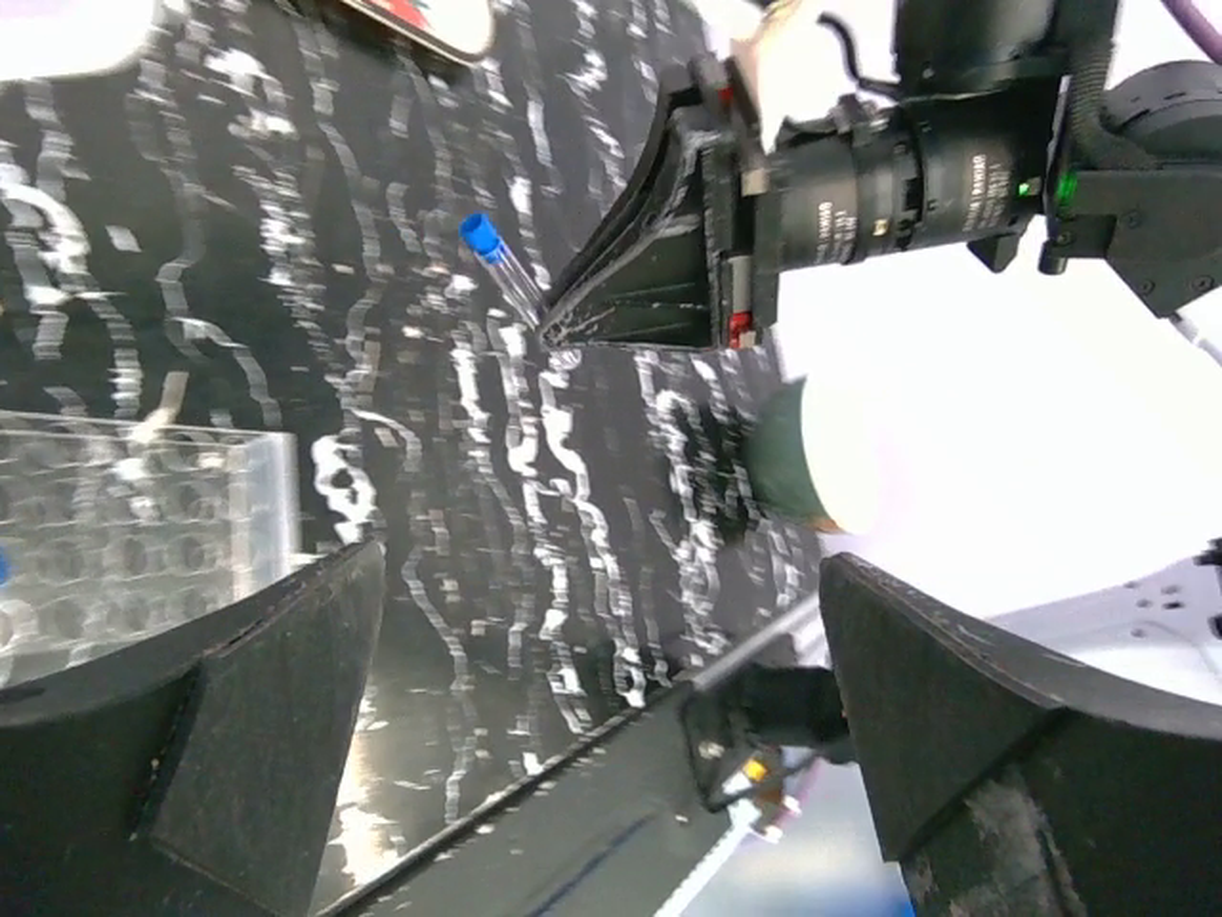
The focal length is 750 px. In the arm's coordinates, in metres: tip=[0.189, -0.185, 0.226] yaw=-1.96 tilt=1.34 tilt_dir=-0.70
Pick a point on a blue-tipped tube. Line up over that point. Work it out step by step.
Blue-tipped tube: pixel (482, 237)
Where the gripper would land: (141, 625)
Gap right in the picture: about 0.053 m
Gap up in the picture: about 0.151 m
Picture right, in the arm's axes = (cos(yaw), sin(yaw)) = (cos(-1.96), sin(-1.96)) = (-0.379, -0.925)
Picture up, in the arm's axes = (-sin(yaw), cos(yaw)) = (0.925, -0.379)
Move = gap right * picture right + gap up * picture up = 0.053 * (-0.379, -0.925) + 0.151 * (0.925, -0.379) = (0.120, -0.106) m
Target = tip + move = (0.189, -0.185) + (0.120, -0.106) = (0.309, -0.291) m
Distance to move = sqrt(0.120^2 + (-0.106)^2) = 0.160 m
Already lined up (within 0.02 m)? 0.160 >= 0.02, so no
